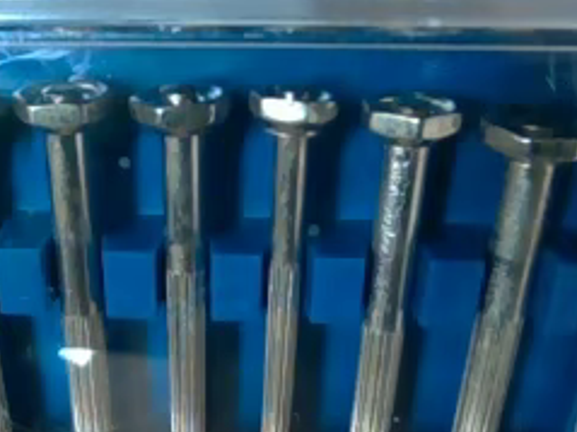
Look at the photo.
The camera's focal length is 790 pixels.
<question>So how far away from us is the point at 329,177 in this picture? No need to be exact.</question>
<answer>67 mm</answer>
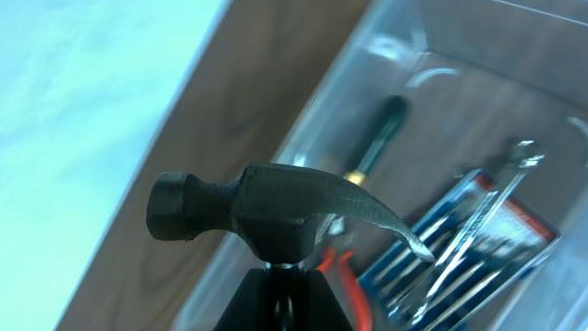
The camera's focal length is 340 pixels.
<question>So how far away from us is the point at 147,37 in this picture? No need to be exact.</question>
<answer>355 mm</answer>
